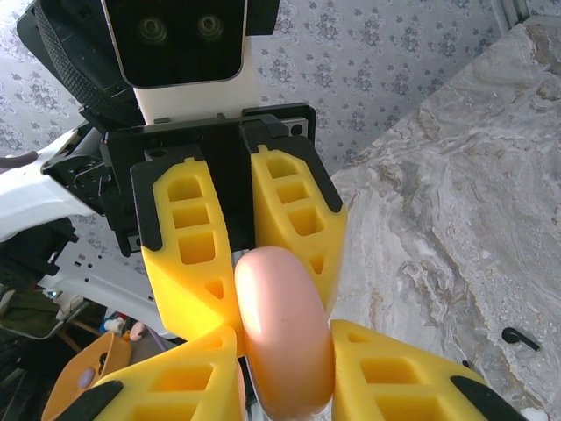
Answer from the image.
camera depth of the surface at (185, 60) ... 14 cm
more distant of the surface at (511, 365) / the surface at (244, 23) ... the surface at (511, 365)
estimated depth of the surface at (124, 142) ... 13 cm
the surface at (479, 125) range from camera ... 55 cm
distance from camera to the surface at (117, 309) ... 48 cm
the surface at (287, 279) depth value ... 8 cm
